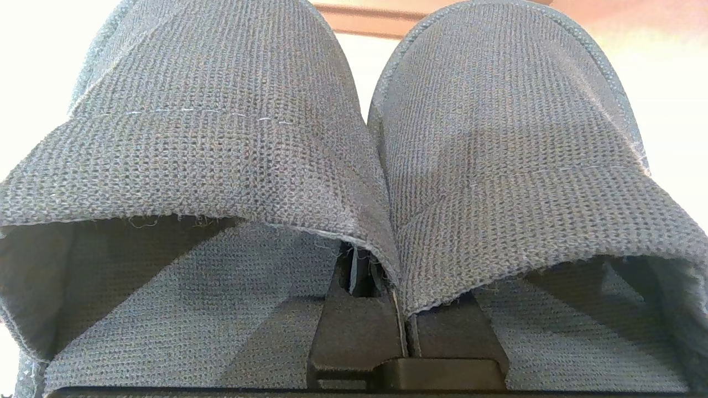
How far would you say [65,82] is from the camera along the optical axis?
0.598 metres

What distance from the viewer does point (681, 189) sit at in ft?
1.861

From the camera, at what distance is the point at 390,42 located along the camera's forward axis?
1.923ft
